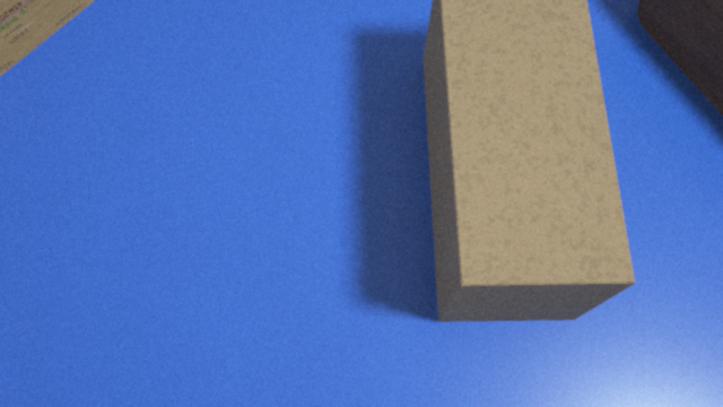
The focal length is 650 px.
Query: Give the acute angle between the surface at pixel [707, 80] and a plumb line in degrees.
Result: 0
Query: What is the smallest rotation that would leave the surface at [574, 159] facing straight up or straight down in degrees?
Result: 0
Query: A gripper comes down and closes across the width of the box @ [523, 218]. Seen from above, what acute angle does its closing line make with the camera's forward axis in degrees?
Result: 89
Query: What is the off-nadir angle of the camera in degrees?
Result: 21
